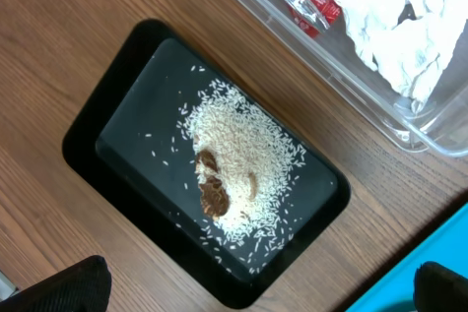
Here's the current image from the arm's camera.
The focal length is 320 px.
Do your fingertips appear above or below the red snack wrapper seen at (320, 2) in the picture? below
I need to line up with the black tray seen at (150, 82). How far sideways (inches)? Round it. 5 to the left
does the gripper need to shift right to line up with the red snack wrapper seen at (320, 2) yes
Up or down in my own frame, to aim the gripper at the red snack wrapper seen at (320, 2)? up
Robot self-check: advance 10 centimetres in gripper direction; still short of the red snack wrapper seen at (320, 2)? yes
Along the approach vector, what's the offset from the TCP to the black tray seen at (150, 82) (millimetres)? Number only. 286
